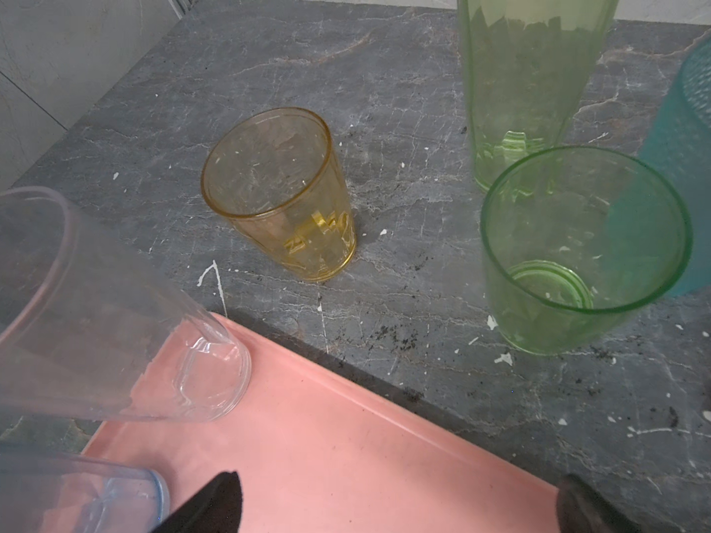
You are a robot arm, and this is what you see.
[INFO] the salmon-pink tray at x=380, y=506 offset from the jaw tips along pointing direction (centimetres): 5.9
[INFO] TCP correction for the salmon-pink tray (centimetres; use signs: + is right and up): -0.8, -10.0
